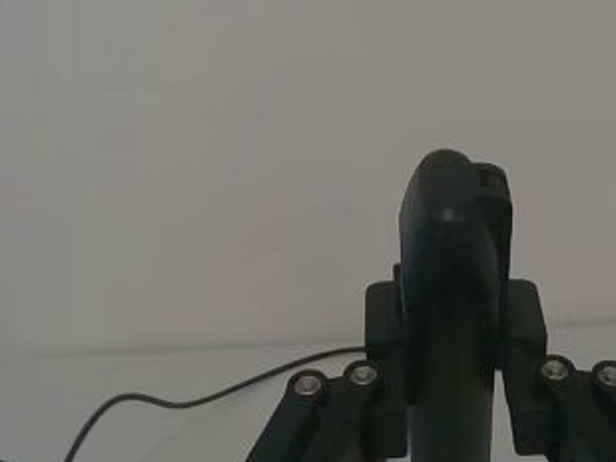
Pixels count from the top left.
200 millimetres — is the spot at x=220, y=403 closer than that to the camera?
no
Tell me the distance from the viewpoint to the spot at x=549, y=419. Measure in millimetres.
It's 146 millimetres away.
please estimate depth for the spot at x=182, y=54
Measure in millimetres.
I'd estimate 567 millimetres.
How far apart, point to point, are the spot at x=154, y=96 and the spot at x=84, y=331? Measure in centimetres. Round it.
About 23 centimetres.
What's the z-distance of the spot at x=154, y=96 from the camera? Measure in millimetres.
It's 588 millimetres away.
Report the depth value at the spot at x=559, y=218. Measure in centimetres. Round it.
Maybe 55 centimetres.
